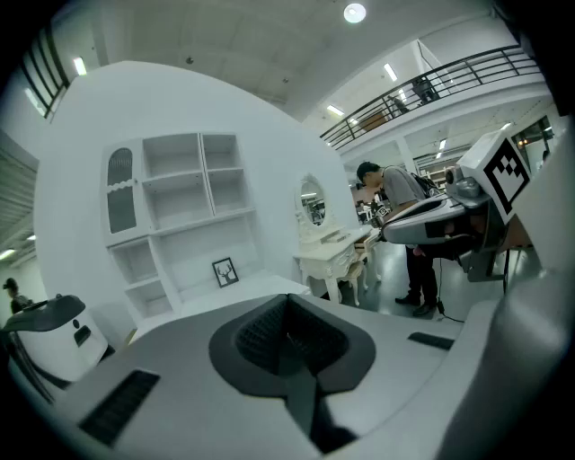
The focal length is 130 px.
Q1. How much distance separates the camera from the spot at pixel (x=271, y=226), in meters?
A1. roughly 1.36 m

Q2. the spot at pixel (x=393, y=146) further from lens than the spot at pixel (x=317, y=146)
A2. yes

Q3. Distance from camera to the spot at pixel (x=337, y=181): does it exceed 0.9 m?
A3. yes

